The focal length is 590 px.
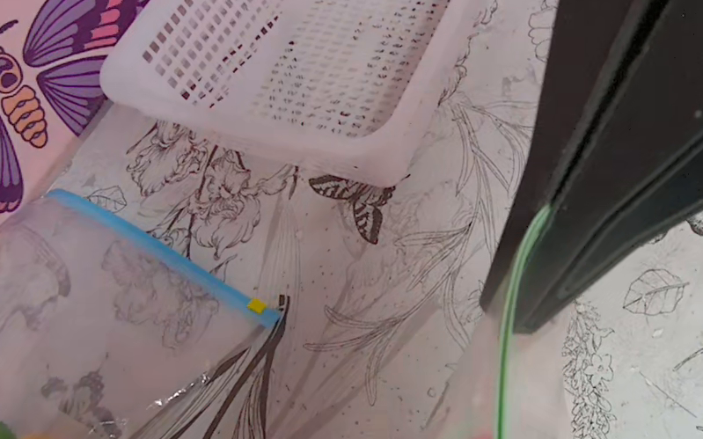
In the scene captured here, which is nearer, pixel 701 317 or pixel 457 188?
pixel 701 317

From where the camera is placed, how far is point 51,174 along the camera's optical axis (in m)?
0.68

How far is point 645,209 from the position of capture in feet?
0.41

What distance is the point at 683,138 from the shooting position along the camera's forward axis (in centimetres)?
9.3

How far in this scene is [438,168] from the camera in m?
0.51

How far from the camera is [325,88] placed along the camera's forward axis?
0.59 metres

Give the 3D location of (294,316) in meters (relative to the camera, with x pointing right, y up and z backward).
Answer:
(-0.038, -0.070, -0.484)

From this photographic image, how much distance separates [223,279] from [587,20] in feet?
1.47

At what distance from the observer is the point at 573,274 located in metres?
0.12

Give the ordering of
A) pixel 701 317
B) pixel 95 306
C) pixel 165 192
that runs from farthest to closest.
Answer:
1. pixel 165 192
2. pixel 95 306
3. pixel 701 317

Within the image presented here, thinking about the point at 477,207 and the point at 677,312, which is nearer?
the point at 677,312

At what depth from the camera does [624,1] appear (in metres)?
0.10

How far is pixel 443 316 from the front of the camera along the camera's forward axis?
0.44 metres

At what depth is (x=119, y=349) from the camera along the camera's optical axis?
52.2 cm

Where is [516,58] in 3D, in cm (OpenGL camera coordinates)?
(15.8, 14.4, -54.1)

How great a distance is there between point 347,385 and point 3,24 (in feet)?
1.43

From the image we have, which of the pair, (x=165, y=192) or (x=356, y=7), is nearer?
(x=165, y=192)

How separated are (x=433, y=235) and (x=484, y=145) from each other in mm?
91

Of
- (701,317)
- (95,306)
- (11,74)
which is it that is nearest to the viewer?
(701,317)

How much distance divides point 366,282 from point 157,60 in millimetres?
250

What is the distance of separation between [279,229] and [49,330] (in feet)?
0.63

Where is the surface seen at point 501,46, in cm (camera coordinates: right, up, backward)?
(14.6, 15.7, -55.4)

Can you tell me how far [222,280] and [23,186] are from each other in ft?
0.84
